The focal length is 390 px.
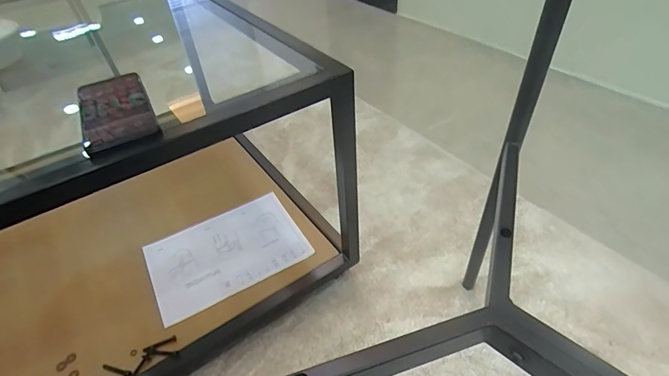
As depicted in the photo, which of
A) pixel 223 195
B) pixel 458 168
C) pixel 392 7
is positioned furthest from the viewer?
pixel 392 7

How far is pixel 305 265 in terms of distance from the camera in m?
0.733

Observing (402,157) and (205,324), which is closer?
(205,324)

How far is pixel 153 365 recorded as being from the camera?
0.612m

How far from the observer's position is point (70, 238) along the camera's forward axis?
739 mm

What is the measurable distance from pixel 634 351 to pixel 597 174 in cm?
46.0

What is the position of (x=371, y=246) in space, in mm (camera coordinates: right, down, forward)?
(80, 126, 833)

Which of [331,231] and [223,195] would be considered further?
[223,195]

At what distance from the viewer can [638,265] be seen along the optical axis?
76.0 centimetres

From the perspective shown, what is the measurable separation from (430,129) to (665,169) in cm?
62.3

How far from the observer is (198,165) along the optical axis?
2.589 ft

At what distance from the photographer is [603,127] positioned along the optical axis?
3.850 feet

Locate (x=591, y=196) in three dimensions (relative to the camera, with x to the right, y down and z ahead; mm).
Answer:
(593, 19, 892)

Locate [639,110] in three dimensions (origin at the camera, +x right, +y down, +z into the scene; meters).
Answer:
(1.014, -0.258, 1.280)

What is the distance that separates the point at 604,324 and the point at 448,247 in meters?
0.297

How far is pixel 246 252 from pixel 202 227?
0.125 metres

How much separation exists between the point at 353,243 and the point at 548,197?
49.6cm

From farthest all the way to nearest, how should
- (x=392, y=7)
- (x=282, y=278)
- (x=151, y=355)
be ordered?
(x=392, y=7), (x=282, y=278), (x=151, y=355)

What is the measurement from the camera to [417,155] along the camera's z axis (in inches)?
41.39

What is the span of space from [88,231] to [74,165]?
1.434 ft

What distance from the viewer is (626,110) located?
4.178 ft

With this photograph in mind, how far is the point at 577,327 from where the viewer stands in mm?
689

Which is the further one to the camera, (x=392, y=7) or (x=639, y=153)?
(x=392, y=7)
